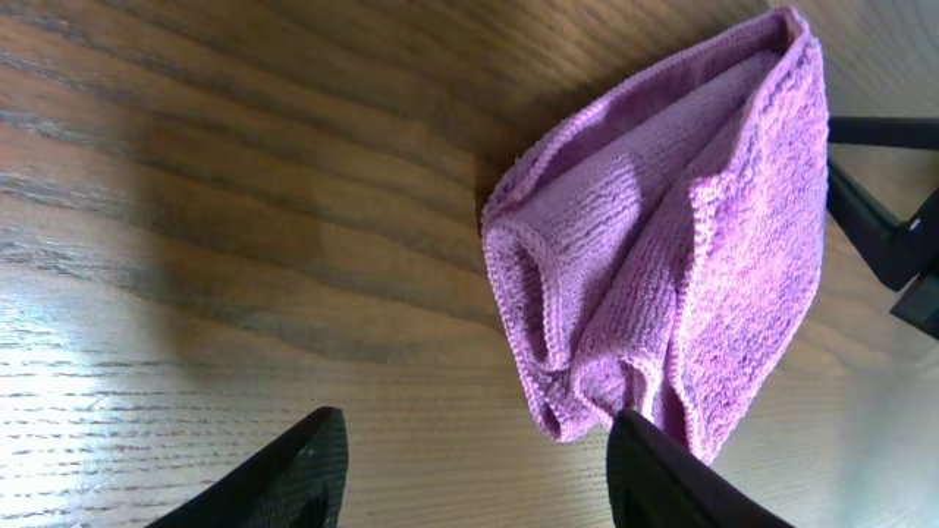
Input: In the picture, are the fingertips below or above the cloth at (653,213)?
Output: The fingertips appear below the cloth at (653,213) in the picture.
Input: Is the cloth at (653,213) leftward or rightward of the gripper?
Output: For alignment with the cloth at (653,213), the direction of travel is right.
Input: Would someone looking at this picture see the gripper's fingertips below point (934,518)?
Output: No.
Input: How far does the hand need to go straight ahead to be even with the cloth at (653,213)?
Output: The forward distance from the fingertips along the tool axis to the cloth at (653,213) is 2.5 inches.
